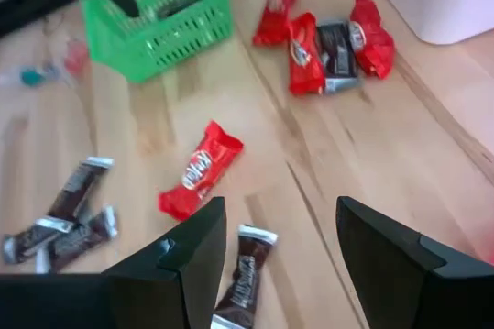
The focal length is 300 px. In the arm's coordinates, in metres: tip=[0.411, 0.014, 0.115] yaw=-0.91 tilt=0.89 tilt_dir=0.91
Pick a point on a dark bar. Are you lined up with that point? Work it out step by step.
Dark bar: at (242, 273)
Where the gripper would land, going straight down: (324, 263)
Gap right in the picture ≈ -0.056 m
Gap up in the picture ≈ -0.006 m
Picture right, in the arm's axes = (cos(yaw), sin(yaw)) = (cos(-0.91), sin(-0.91)) = (0.614, -0.790)
Picture up, in the arm's axes = (-sin(yaw), cos(yaw)) = (0.790, 0.614)
Move = gap right * picture right + gap up * picture up = -0.056 * (0.614, -0.790) + (-0.006) * (0.790, 0.614) = (-0.039, 0.041) m
Target = tip + move = (0.411, 0.014) + (-0.039, 0.041) = (0.372, 0.055) m
Length of the move = sqrt((-0.039)^2 + 0.041^2) = 0.057 m
Lined up (within 0.02 m)? 0.057 >= 0.02, so no
